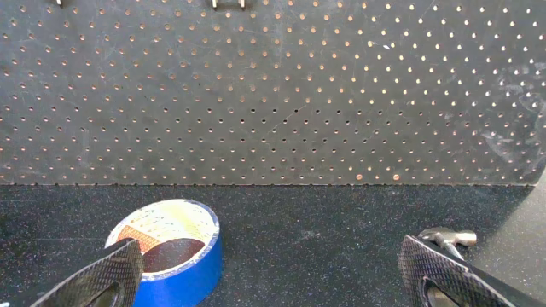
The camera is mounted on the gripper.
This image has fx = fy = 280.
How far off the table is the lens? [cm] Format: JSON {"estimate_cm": 23.1}
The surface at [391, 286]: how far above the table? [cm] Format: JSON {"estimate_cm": 0.0}
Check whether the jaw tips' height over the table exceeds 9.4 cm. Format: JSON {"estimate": true}
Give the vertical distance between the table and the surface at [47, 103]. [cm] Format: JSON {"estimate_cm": 11.0}
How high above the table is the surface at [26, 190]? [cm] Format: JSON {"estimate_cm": 0.0}
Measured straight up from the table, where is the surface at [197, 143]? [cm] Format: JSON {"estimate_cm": 6.0}
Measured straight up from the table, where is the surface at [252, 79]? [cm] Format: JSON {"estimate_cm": 13.9}
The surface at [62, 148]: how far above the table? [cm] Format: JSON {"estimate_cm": 5.3}
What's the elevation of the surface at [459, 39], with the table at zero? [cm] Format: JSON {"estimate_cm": 18.7}
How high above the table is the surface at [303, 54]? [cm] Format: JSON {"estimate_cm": 16.7}
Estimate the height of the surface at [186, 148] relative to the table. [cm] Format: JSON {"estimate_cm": 5.4}
